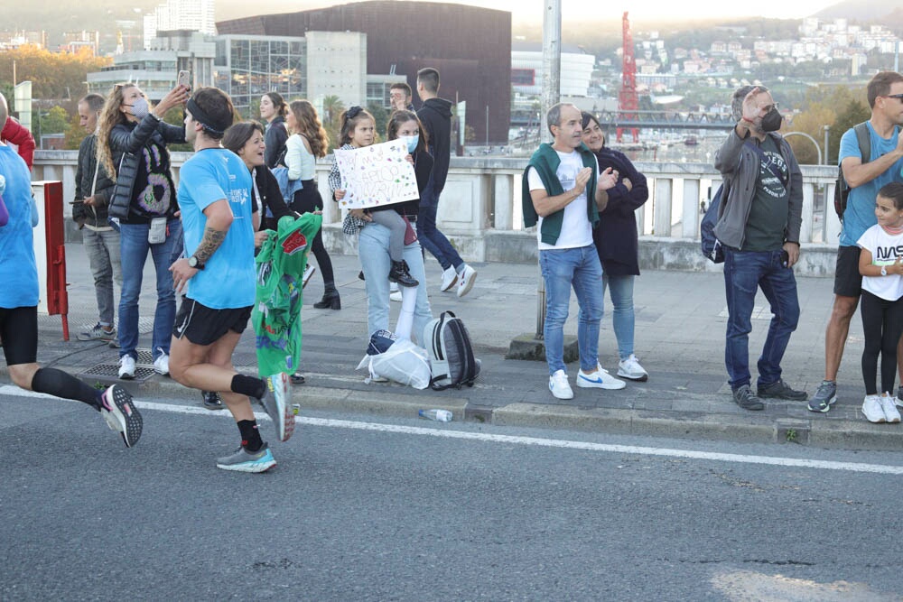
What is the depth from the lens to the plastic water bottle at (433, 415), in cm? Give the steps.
Edge pixels: (418, 413), (453, 417)
True span across the line of sight ≈ 21.5 cm
Span in pixels = √((453 − 418)² + (417 − 413)²) = 35 px
Focal length ≈ 1120 px
Distance = focal length × true span ÷ span in pixels = 1120 × 21.5 ÷ 35 = 688.0 cm
